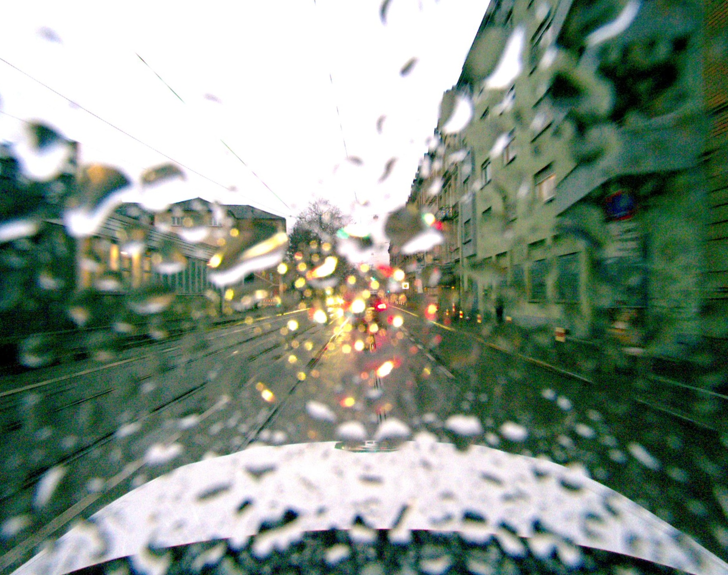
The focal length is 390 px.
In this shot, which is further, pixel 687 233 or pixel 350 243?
pixel 350 243

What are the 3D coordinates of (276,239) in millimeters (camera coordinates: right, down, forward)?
(-14221, -7513, 62167)

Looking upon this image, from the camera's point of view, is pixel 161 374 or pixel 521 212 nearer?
pixel 161 374

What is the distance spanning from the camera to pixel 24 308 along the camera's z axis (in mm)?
14732

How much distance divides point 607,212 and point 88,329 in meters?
20.9

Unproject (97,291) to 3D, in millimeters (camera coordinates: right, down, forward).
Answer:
(-13165, 205, 18888)

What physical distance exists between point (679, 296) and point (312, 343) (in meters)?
9.52

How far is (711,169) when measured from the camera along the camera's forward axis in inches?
304

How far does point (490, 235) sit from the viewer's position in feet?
70.3

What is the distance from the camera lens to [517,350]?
1052cm

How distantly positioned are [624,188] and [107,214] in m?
21.6

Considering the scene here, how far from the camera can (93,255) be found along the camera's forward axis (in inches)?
730

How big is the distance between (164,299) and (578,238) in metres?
24.4

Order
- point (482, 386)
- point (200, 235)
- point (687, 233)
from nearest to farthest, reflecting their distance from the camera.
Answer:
1. point (482, 386)
2. point (687, 233)
3. point (200, 235)

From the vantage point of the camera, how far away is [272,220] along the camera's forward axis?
61.8m

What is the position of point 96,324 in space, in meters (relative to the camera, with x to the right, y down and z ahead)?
(-13.15, 1.80, 18.81)

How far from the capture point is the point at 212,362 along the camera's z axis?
9249 mm

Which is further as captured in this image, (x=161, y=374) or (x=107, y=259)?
(x=107, y=259)

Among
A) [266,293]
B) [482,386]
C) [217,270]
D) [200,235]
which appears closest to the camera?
[482,386]

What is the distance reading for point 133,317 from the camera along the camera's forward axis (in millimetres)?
21807

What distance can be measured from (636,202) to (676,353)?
144 inches

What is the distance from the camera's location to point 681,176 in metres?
8.44

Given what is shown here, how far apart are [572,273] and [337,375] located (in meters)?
5.11
